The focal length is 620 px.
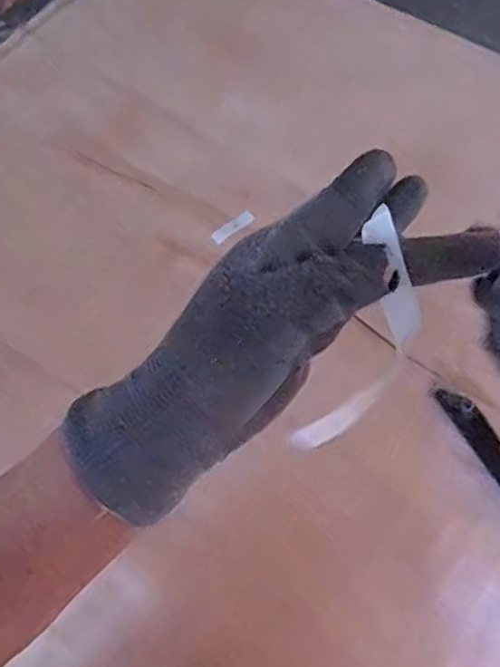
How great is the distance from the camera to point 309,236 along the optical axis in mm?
239

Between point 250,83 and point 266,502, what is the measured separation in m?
0.47

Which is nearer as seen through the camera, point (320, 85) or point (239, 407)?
point (239, 407)

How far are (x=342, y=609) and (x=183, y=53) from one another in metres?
0.60

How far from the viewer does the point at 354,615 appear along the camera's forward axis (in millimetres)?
485

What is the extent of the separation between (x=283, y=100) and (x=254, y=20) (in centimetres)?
11.9

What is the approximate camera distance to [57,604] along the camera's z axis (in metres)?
0.29

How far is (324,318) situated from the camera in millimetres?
225

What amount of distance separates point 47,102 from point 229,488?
466 millimetres

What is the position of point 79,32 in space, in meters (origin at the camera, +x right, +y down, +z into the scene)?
(-0.213, -0.375, 0.726)

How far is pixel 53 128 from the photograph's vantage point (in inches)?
25.58

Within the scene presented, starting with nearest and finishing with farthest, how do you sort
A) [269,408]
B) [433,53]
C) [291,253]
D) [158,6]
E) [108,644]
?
1. [291,253]
2. [269,408]
3. [108,644]
4. [433,53]
5. [158,6]

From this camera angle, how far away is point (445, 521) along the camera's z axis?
1.596 feet

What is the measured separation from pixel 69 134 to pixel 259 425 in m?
0.50

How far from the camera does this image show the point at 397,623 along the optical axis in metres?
0.48

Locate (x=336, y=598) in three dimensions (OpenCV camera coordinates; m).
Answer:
(0.064, 0.196, 0.489)

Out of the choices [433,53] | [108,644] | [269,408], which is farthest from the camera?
[433,53]

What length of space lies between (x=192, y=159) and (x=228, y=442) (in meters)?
0.47

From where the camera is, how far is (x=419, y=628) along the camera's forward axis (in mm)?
475

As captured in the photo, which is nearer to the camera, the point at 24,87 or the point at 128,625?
the point at 128,625

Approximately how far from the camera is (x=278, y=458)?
502 mm

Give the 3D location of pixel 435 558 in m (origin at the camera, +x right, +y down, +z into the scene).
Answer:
(0.137, 0.164, 0.483)

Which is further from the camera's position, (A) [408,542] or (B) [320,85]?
(B) [320,85]
